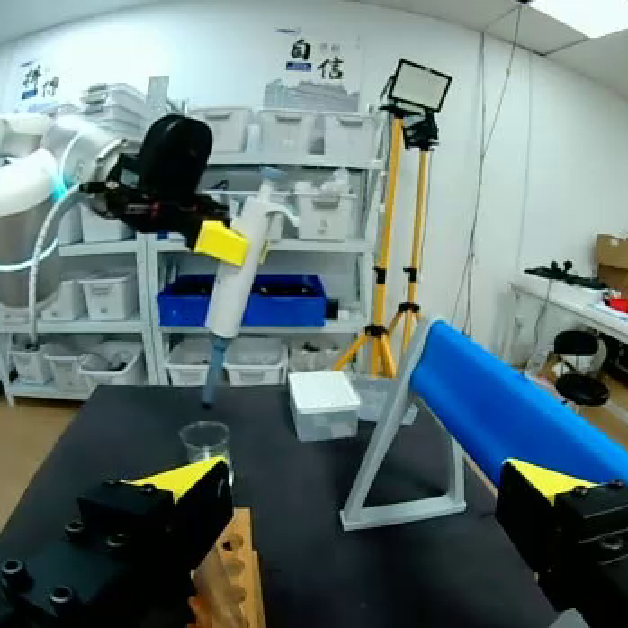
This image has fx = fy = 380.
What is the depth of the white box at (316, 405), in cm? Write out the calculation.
Real span ≈ 11.2 cm
Endpoints: (290, 408), (360, 402)
Apparent span = √((360 - 290)² + (408 - 402)²) = 70 px
Depth = focal length · real span / apparent span = 380 · 11.2 / 70 = 60.8 cm
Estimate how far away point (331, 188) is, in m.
1.577
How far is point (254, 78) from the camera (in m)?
1.897
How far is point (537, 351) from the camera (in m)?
2.724
